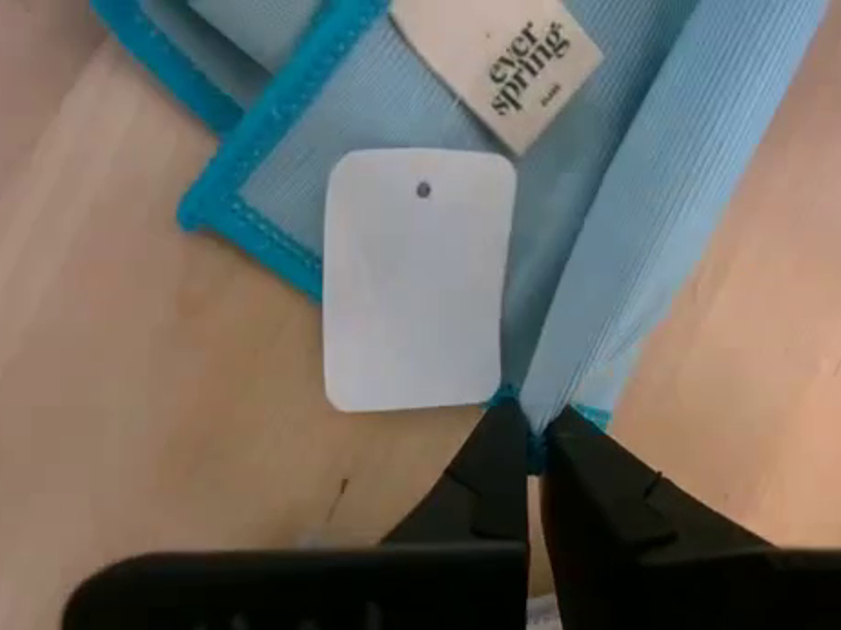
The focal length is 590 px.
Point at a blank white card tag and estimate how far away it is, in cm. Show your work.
Pixel: (421, 201)
Edge pixels: (420, 150), (420, 406)
Apparent size = 406 - 150 = 256 px
Physical size ≈ 5.1 cm
Depth = focal length * physical size / apparent size = 590 * 5.1 / 256 = 11.8 cm
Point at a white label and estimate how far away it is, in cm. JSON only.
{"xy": [510, 51], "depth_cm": 11.9}
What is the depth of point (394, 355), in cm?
11.8
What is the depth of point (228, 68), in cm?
10.3
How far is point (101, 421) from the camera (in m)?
0.097
